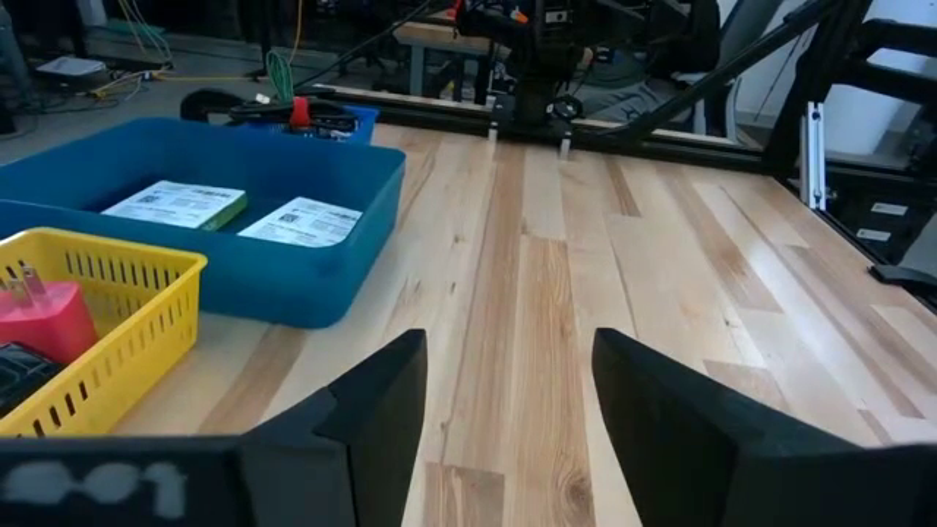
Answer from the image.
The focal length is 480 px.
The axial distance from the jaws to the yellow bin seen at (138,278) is 17.5 cm.
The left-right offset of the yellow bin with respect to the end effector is 21.8 cm to the left.
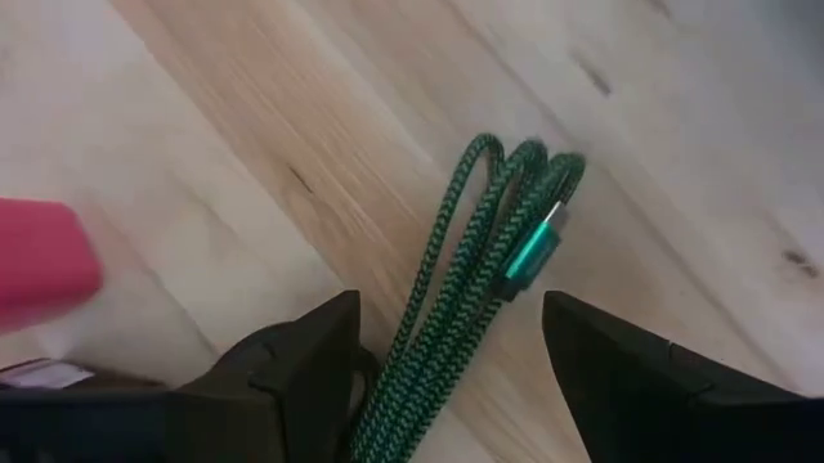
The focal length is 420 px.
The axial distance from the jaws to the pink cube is 0.8 cm.
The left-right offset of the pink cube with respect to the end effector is 11.1 cm to the left.
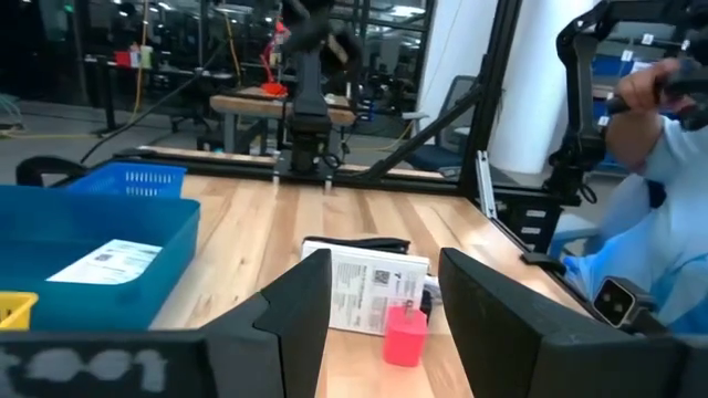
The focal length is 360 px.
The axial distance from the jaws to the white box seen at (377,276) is 19.4 cm.
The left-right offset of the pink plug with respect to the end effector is 3.3 cm to the right.
